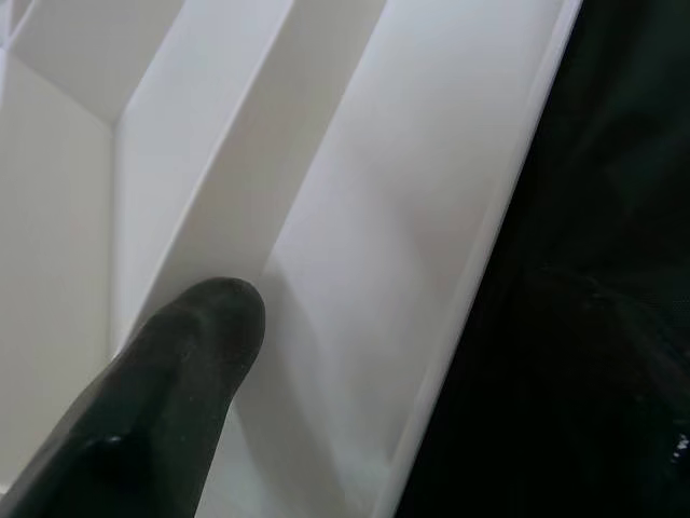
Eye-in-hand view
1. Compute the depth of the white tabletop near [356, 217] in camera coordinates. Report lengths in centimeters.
It's roughly 11.7 centimeters from the lens.
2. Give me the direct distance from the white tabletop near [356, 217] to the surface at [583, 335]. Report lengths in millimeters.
It comes to 63 millimeters.
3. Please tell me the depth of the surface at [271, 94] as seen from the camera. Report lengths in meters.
0.122 meters from the camera.
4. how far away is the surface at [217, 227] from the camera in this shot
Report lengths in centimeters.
11.3 centimeters.
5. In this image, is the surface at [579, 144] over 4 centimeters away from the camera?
Yes.
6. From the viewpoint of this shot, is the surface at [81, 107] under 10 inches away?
Yes.
